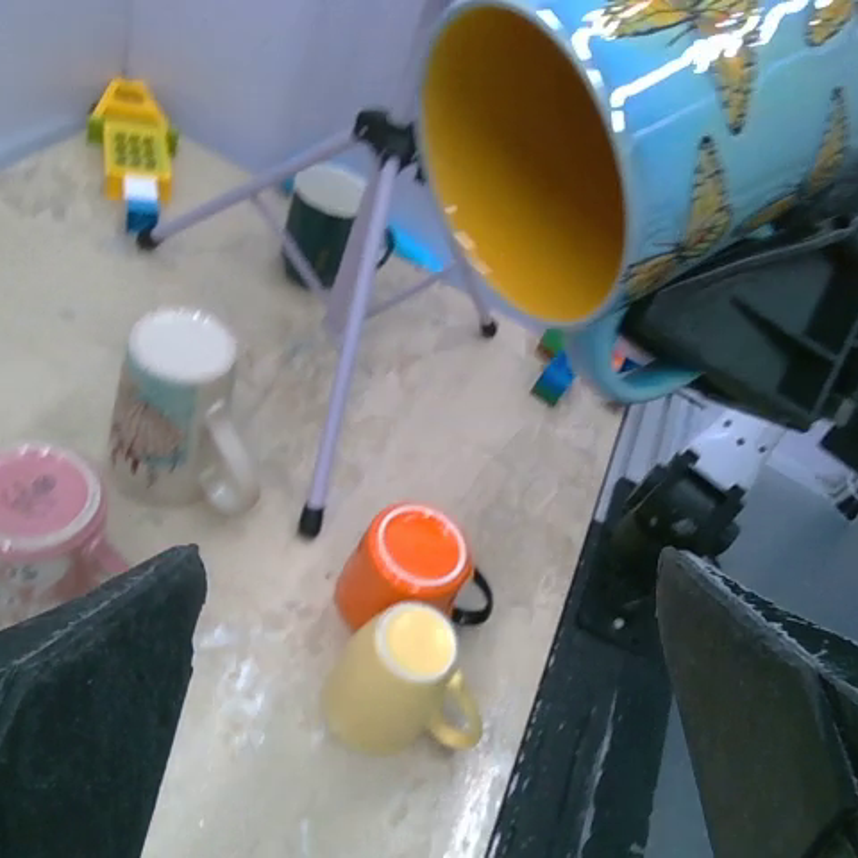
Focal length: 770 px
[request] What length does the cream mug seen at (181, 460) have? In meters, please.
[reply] 0.152 m.
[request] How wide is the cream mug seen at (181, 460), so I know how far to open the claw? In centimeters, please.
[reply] 9.1 cm.
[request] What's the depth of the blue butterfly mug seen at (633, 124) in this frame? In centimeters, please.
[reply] 16.0 cm.
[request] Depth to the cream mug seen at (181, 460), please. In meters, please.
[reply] 0.572 m.
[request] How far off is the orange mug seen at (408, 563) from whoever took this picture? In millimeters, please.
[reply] 555 mm.
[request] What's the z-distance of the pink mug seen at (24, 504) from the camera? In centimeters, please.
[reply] 44.8 cm.
